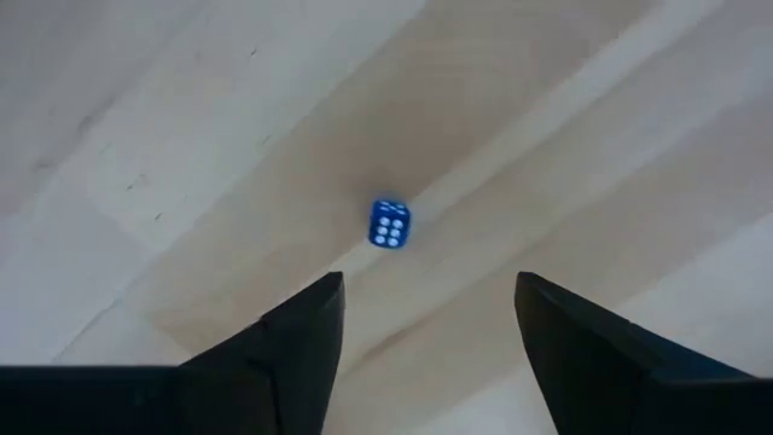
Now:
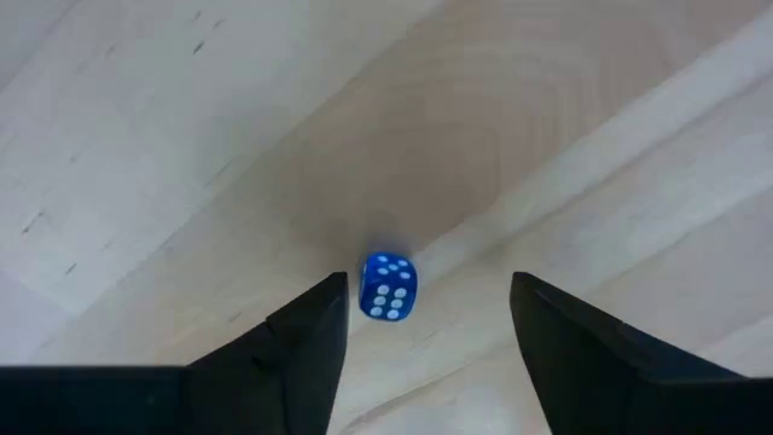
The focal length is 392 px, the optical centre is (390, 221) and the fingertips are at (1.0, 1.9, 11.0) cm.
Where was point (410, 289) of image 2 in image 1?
[405, 221]
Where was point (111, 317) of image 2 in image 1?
[183, 256]
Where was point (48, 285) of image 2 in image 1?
[141, 230]
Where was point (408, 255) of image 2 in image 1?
[407, 199]
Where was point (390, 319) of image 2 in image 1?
[391, 247]
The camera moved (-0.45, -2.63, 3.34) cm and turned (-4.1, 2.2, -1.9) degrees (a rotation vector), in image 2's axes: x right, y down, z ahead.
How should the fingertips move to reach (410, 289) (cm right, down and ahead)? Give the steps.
Same point in image 1: (405, 221)
Lens distortion: small
Corrected for the turn = (405, 221) rotated by (4.1, -2.2, 1.9) degrees = (390, 193)
Disparity in y = 193 − 289 = -96 px
Pixels from centre = 193 − 221 = -28 px
Depth = (focal length × move down − pixels from centre × move ahead) ÷ disparity = (392 × (-2.63) − (-28) × 3.34) ÷ (-96) = (-1030.96 − (-93.52)) ÷ (-96) = -937.44 ÷ (-96) = 9.8 cm
Right of the camera = (x − centre x) × depth ÷ focal length = (410 − 390) × 9.8 ÷ 392 = 0.5 cm
Down from the camera = (y − centre y) × depth ÷ focal length = (289 − 221) × 9.8 ÷ 392 = 1.7 cm
From the fingertips = (right, down, depth) − fingertips = (0.5, 1.7, 9.8) − (1.0, 1.9, 11.0) = (-0.5, -0.2, -1.2) cm
Between the fingers? yes
